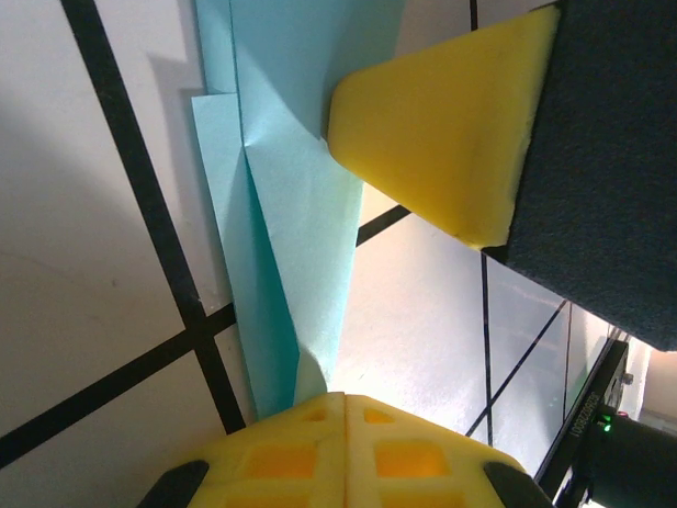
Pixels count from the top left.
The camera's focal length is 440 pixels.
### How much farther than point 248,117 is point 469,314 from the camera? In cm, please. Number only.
7.5

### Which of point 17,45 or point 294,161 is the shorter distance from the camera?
point 17,45

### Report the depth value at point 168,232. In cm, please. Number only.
6.6

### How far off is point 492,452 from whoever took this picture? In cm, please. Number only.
6.8

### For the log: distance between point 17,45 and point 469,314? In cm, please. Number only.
13.4

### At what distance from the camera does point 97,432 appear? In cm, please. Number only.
6.3

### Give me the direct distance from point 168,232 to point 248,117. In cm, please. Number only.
2.3

